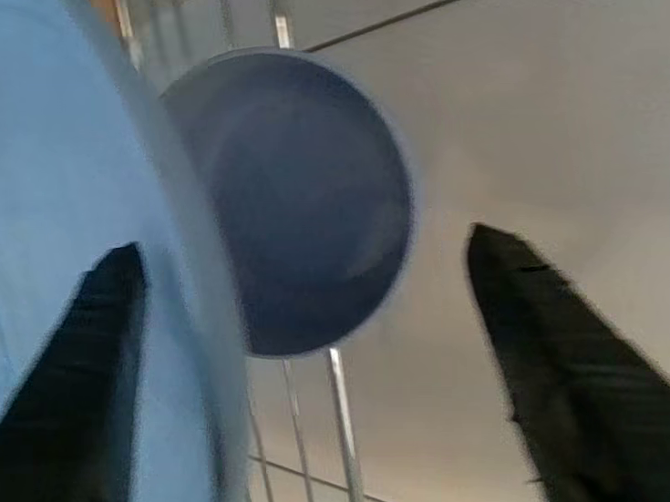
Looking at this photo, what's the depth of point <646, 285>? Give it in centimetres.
Estimated at 27.7 cm.
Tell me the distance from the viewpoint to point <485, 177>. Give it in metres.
It's roughly 0.314 m from the lens.
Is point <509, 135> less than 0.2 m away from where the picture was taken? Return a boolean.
false
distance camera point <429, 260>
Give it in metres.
0.350 m, roughly.
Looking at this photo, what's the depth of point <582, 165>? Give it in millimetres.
That's 282 mm.
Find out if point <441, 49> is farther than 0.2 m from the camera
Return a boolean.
true
